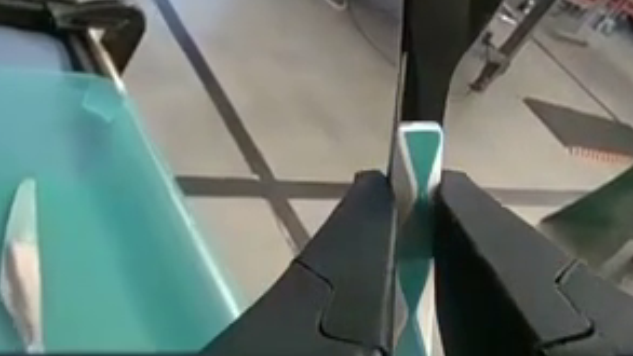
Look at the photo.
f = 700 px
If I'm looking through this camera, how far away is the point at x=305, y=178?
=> 2102 millimetres.
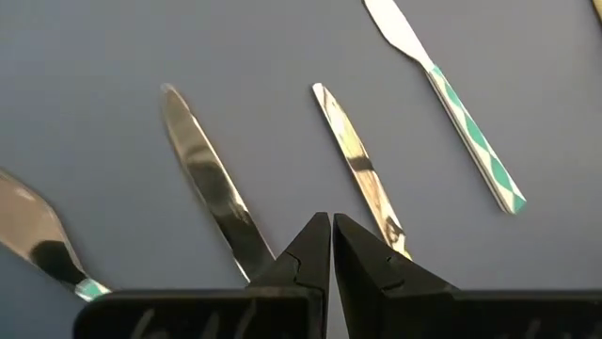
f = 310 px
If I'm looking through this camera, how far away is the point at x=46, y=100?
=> 112 millimetres.
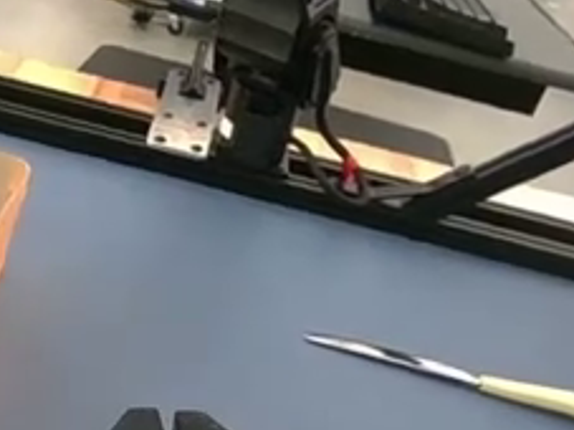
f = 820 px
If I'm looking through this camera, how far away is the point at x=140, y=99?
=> 741 millimetres.
